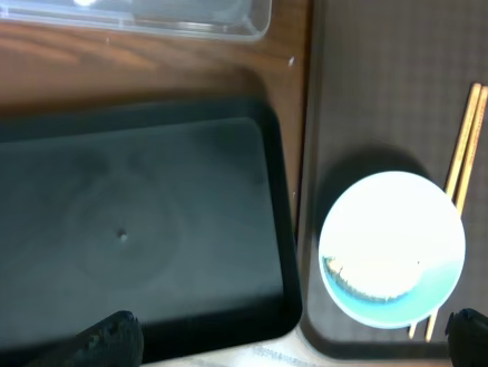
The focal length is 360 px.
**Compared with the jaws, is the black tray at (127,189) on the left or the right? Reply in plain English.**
I'd say left.

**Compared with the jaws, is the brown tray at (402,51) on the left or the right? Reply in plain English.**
I'd say right.

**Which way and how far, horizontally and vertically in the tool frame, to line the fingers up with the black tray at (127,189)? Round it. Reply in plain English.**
It's 5 inches to the left and 2 inches down in the gripper's frame.

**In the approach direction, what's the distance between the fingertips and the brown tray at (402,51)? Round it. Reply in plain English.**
About 11 inches, forward only.

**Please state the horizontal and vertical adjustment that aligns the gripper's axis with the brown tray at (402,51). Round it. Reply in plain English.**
The alignment correction needed for the brown tray at (402,51) in the gripper's frame is 4 inches to the right and 2 inches up.

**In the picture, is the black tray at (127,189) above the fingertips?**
Yes.

